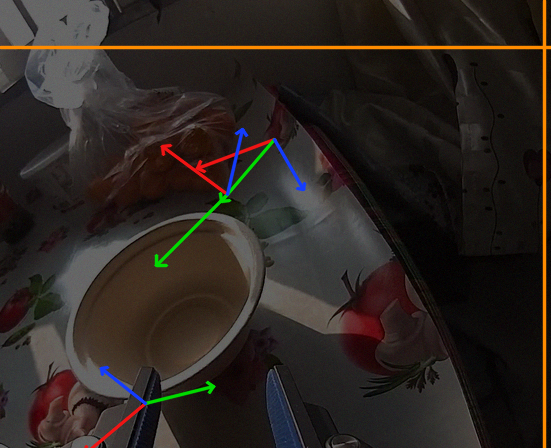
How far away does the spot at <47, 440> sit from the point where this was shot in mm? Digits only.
181

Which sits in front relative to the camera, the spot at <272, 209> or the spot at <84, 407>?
spot at <84, 407>

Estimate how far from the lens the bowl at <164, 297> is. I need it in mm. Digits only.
241

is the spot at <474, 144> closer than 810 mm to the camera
Yes.

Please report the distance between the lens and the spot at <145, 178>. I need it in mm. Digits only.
369

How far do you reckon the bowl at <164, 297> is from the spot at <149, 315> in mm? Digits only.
18

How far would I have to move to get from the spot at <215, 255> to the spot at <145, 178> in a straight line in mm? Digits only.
187

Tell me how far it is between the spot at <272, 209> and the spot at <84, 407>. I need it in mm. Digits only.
219

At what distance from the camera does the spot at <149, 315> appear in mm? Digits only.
234

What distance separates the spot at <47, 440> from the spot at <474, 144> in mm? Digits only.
504

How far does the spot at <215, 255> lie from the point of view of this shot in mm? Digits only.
229

